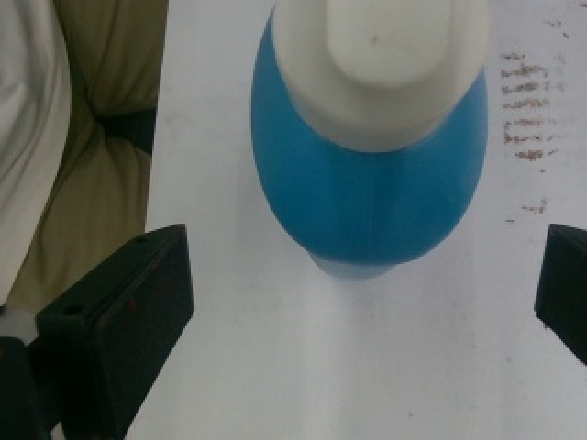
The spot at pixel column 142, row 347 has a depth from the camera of 0.076 m.
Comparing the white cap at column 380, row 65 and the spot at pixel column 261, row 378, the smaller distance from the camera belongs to the white cap at column 380, row 65.
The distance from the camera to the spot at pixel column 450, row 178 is 0.079 m.
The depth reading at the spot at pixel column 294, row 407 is 0.234 m.
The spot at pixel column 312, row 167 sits 0.078 m from the camera.
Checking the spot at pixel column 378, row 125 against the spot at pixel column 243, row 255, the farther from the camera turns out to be the spot at pixel column 243, row 255.
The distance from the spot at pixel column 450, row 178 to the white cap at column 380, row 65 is 0.039 m.
